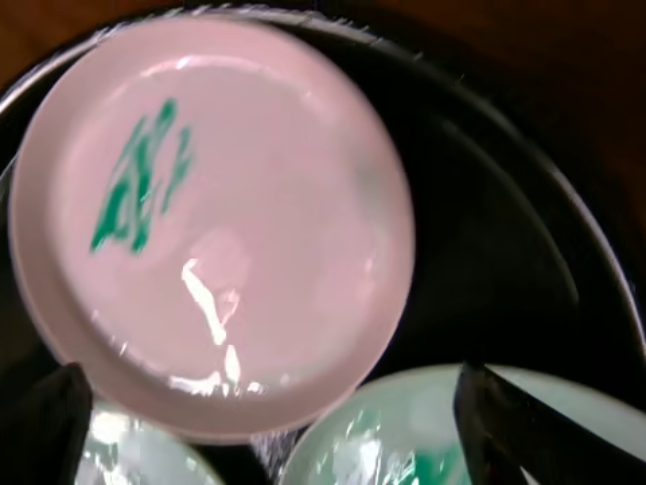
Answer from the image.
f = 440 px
Query: State the distance between the gripper fingertips and the white plate at (210, 210). Round it.
Result: about 12 cm
